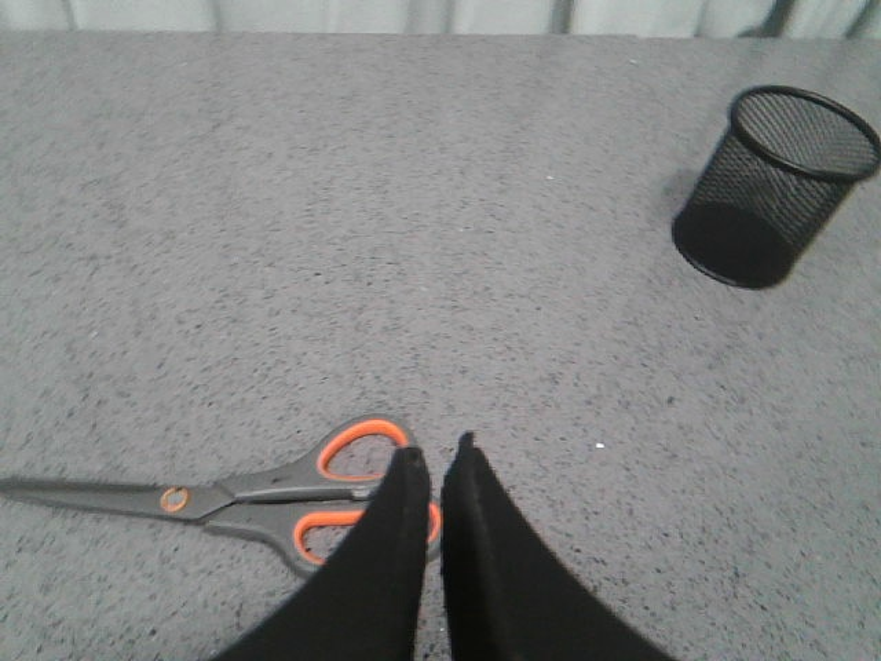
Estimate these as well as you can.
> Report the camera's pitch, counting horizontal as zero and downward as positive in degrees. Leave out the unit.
52
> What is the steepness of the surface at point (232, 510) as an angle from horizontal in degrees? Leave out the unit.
6
